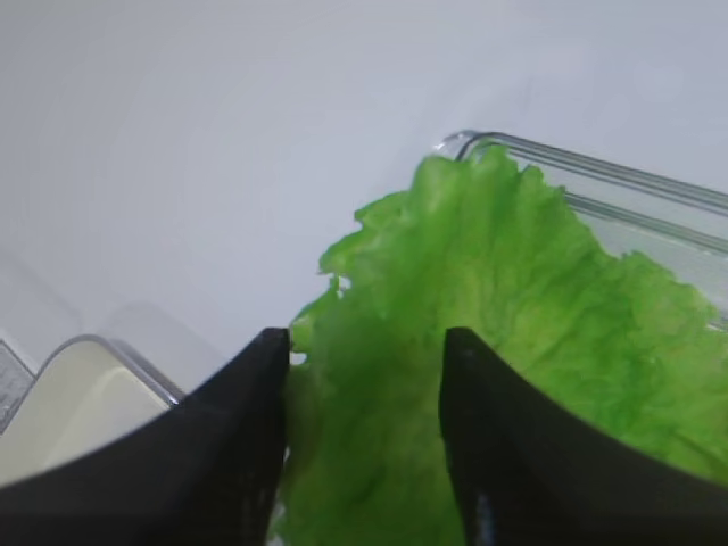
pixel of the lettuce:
(512, 317)
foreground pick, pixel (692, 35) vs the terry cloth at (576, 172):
Not found.
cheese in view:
0.
